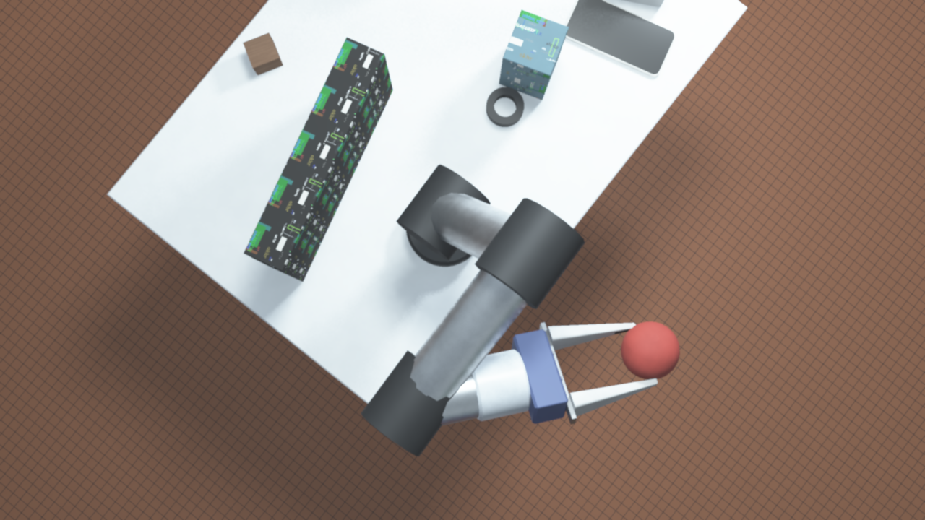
**Question:** Tell me the distance between the camera and the box at pixel (x=322, y=161). Give it in m. Roughly is fine.
**Answer:** 1.4 meters.

**Question:** closer to camera: the cube at pixel (x=263, y=53) or the point at (x=177, y=63)?
**Answer:** The cube at pixel (x=263, y=53).

**Question:** I'd like the distance from the camera to the point at (x=429, y=11). Give it in m. Roughly is fine.
**Answer:** 1.6 meters.

**Question:** Between the point at (x=470, y=364) and the point at (x=248, y=17), what's closest to the camera?
**Answer:** The point at (x=470, y=364).

**Question:** How far off is the point at (x=697, y=87) from whoever took this picture in m? Roughly is fine.
**Answer:** 2.3 meters.

